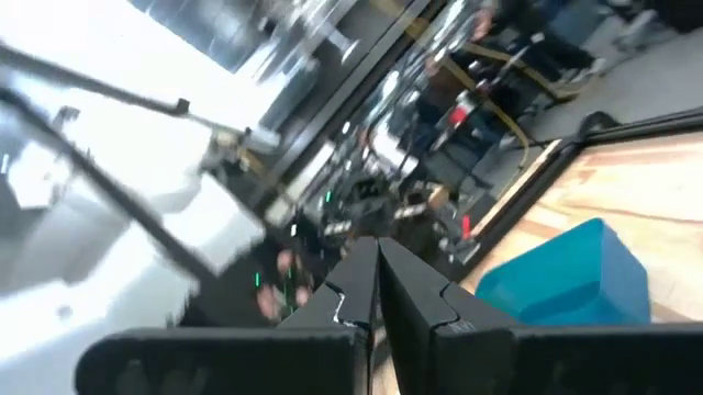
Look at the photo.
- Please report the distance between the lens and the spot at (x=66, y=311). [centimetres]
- roughly 297.7 cm
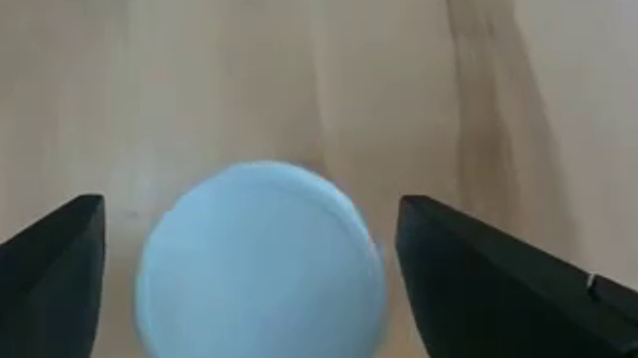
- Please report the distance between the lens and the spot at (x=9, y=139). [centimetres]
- roughly 16.0 cm
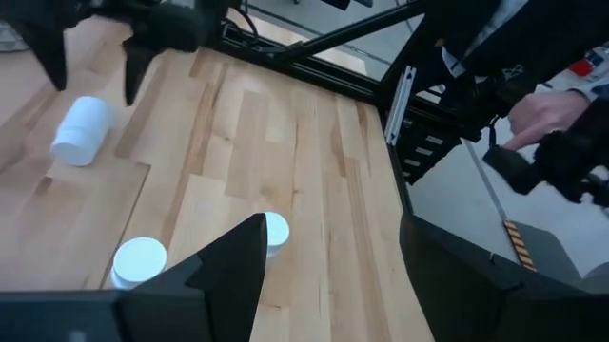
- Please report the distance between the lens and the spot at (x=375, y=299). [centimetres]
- roughly 36.7 cm
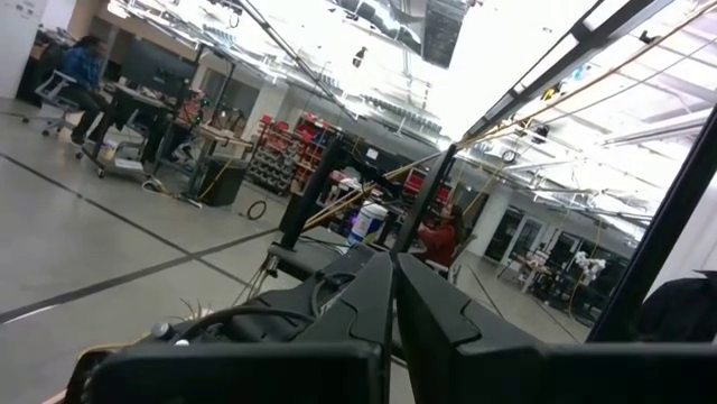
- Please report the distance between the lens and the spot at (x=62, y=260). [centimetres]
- roughly 203.2 cm
